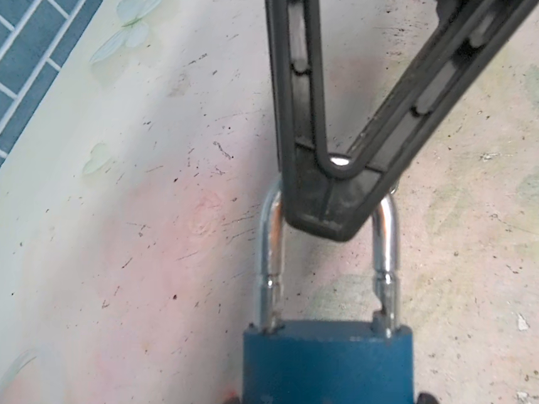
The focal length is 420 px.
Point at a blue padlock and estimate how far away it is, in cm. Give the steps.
Position in the image: (327, 374)
Opposite edges: (243, 346), (411, 346)
Span in pixels = 411 - 243 = 168 px
Physical span ≈ 3.7 cm
Distance = focal length * physical span / span in pixels = 420 * 3.7 / 168 = 9.2 cm
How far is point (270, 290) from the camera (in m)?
0.092
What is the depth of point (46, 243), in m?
0.375
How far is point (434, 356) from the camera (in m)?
0.213
